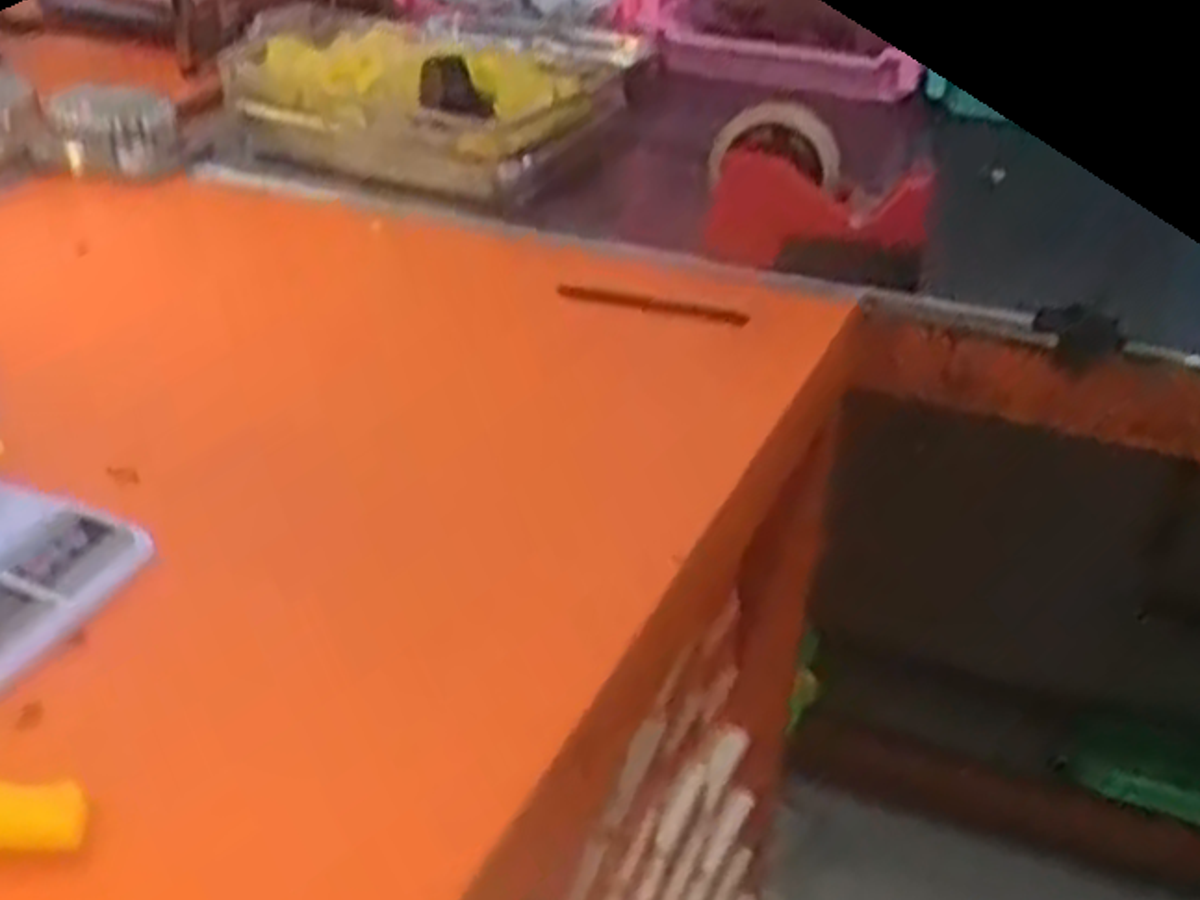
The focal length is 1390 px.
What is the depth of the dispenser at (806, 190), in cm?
98.6
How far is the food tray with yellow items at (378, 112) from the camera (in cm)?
115.4
